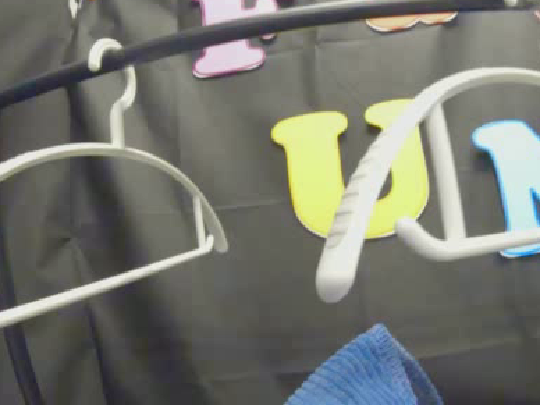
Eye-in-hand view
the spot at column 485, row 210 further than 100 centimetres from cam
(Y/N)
N
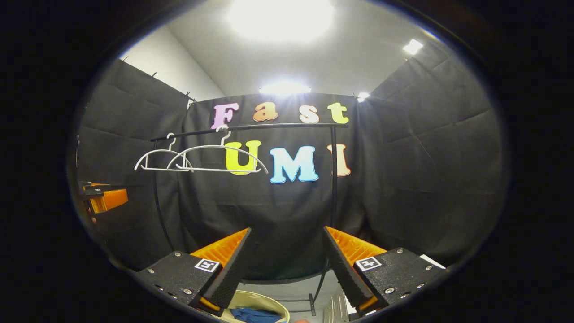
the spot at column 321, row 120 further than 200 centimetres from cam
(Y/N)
N
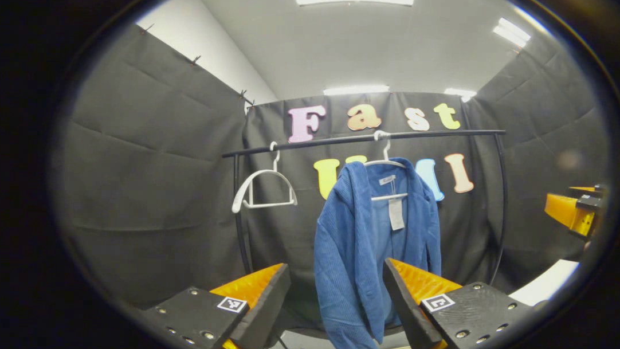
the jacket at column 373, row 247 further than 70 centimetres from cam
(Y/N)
N
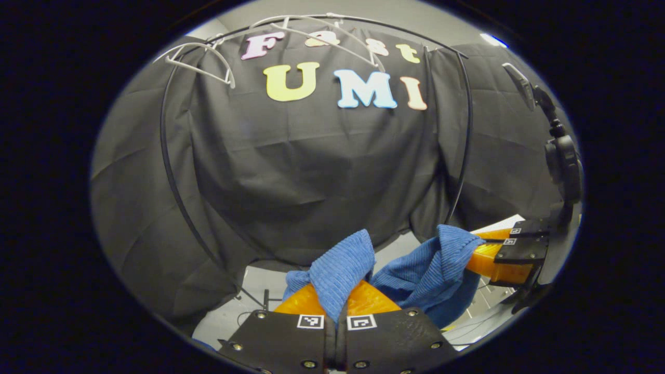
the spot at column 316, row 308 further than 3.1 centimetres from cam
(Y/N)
Y
